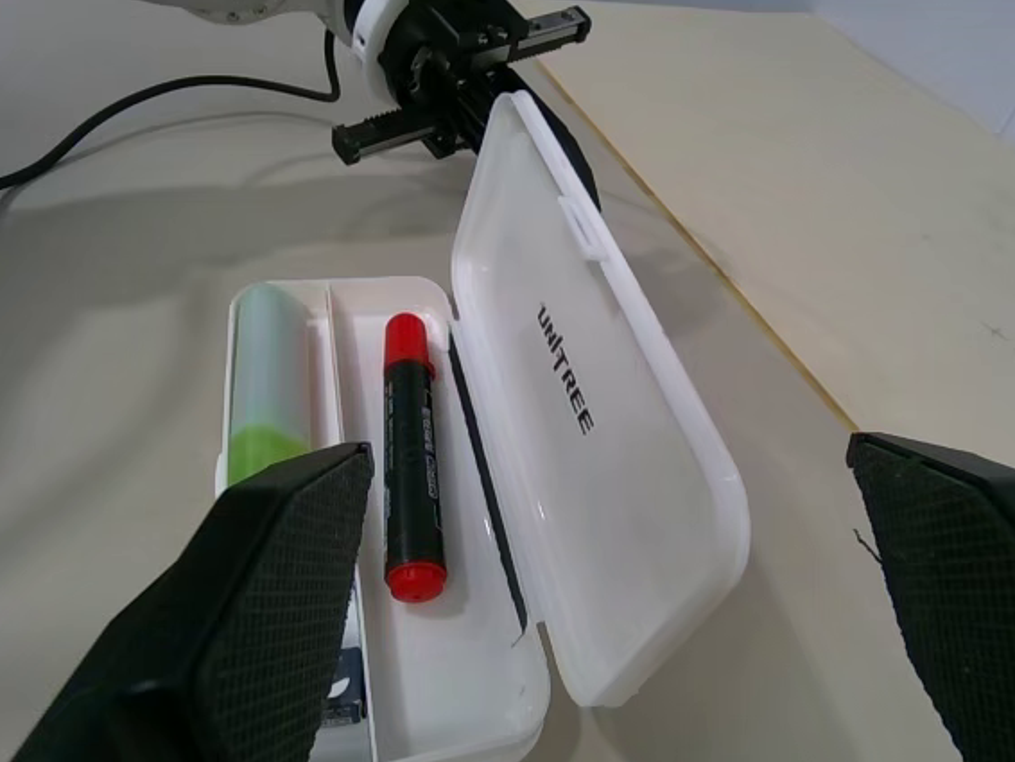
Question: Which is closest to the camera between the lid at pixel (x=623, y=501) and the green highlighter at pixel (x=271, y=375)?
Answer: The lid.

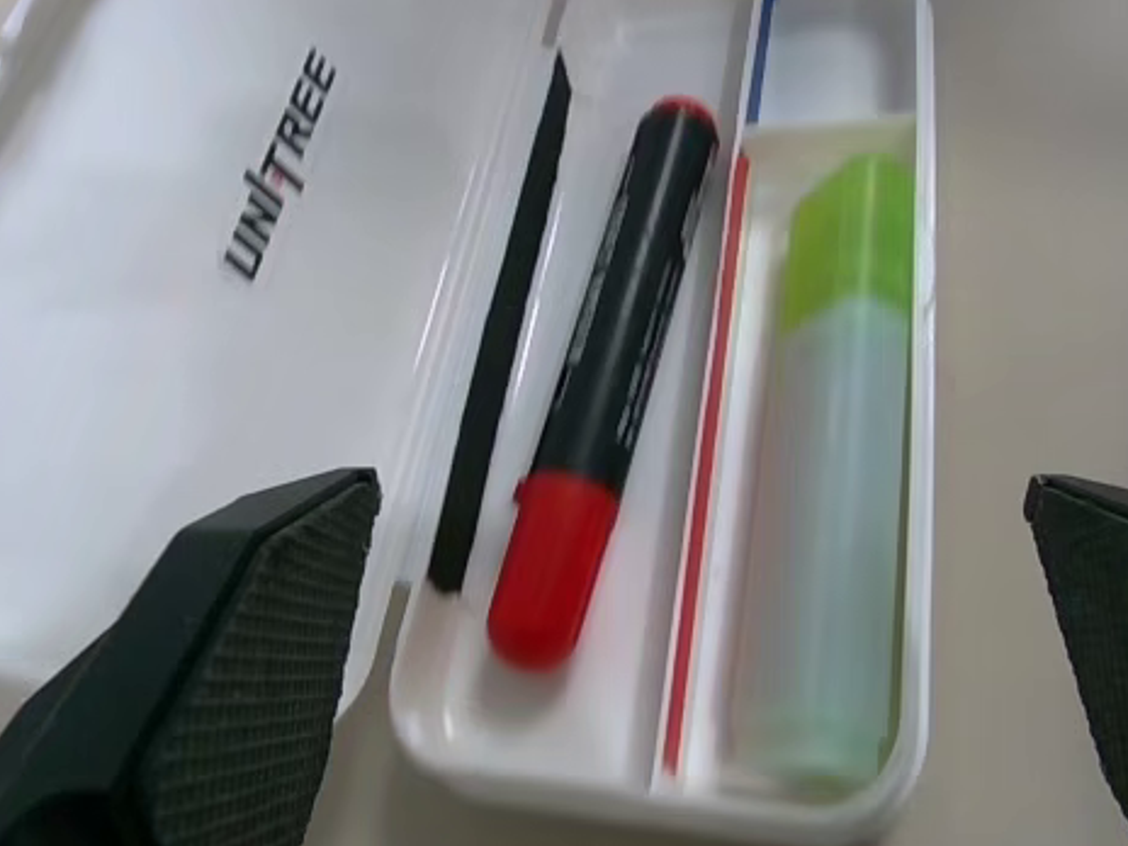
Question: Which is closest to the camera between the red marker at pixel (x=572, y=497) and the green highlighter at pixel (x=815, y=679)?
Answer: The green highlighter.

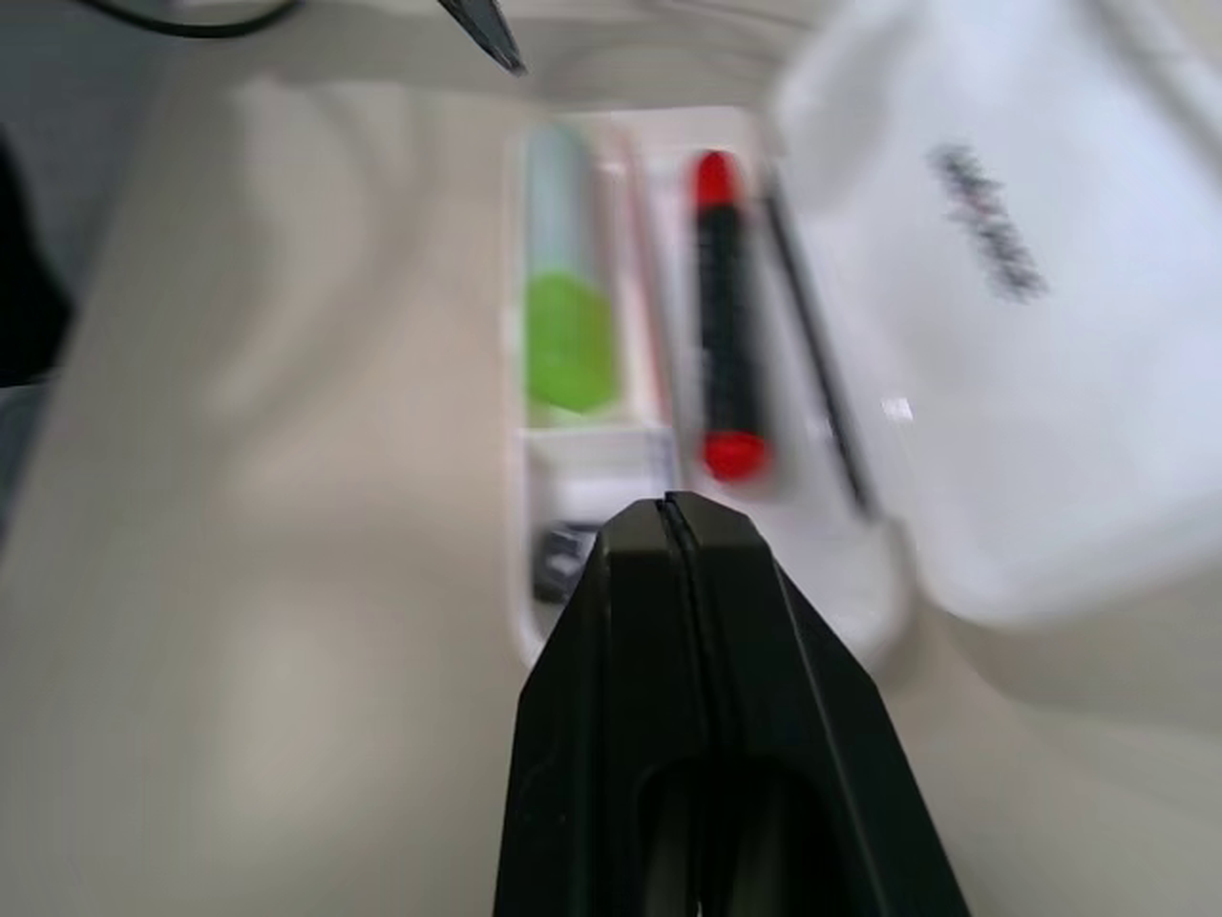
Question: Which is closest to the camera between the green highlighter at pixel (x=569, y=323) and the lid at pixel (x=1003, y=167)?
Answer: The lid.

